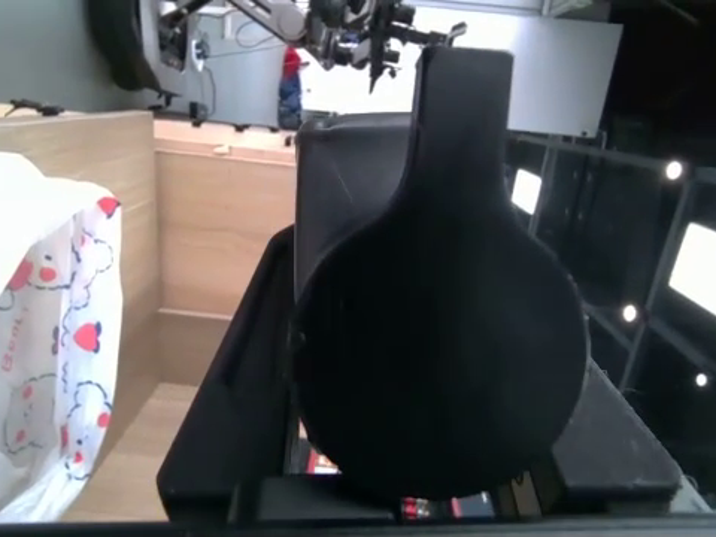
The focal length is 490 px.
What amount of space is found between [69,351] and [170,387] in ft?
1.37

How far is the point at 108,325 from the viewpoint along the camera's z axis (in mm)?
472

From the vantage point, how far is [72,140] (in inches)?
21.00

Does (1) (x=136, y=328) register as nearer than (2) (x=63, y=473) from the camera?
No

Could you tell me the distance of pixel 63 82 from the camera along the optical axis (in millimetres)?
1638

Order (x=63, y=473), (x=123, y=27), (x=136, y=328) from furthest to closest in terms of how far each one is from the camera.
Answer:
(x=123, y=27) → (x=136, y=328) → (x=63, y=473)

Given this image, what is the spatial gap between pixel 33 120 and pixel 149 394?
51.8 centimetres

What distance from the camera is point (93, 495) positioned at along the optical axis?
62.8 centimetres

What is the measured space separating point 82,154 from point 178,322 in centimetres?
35.3

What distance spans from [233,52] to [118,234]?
10.744 feet

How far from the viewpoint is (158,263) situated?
819 mm

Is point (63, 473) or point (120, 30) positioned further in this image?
point (120, 30)

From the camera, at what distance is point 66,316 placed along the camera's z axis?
18.59 inches

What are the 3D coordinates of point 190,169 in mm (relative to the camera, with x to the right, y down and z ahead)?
(-274, -162, 785)

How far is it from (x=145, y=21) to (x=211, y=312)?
1.41 m

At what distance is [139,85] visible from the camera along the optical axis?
1921mm

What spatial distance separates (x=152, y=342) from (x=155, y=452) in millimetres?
191

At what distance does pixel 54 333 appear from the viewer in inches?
18.70

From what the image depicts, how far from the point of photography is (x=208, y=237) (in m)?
0.81

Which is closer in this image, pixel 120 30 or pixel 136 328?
pixel 136 328

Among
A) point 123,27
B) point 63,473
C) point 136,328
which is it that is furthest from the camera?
point 123,27

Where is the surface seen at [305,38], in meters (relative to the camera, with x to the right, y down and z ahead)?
(-0.200, -0.866, 1.817)

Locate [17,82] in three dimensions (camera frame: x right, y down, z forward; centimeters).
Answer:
(-103.2, -56.3, 142.2)
